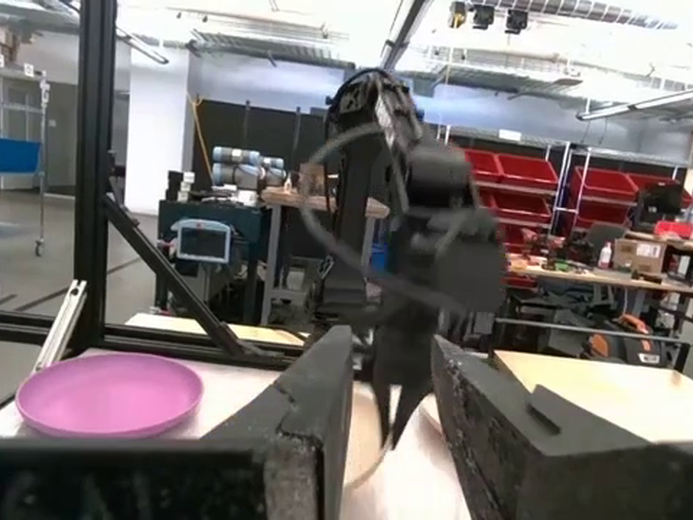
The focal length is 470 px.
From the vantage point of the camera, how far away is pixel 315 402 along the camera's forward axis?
0.068 meters

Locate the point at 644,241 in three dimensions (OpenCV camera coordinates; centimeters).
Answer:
(208.2, -12.6, 325.2)

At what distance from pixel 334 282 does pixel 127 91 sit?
5.200 m

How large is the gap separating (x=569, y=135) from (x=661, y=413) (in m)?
5.323

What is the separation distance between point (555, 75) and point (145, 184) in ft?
14.670

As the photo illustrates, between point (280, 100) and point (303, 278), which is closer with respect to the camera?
point (303, 278)

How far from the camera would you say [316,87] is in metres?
4.914

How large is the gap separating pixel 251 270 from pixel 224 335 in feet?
7.043

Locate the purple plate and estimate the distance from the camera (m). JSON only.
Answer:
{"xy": [107, 393], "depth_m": 0.549}

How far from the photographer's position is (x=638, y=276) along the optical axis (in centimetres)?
317.6

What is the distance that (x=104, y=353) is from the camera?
654 mm

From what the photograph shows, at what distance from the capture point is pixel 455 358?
0.091 meters

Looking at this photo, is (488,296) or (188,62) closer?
(488,296)

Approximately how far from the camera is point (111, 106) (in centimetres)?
62.4

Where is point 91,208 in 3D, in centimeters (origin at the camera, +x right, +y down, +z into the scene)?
(-35.1, -7.0, 63.0)

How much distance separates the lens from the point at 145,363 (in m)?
0.606

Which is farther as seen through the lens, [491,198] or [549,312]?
[491,198]

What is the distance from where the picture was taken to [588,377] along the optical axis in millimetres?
426
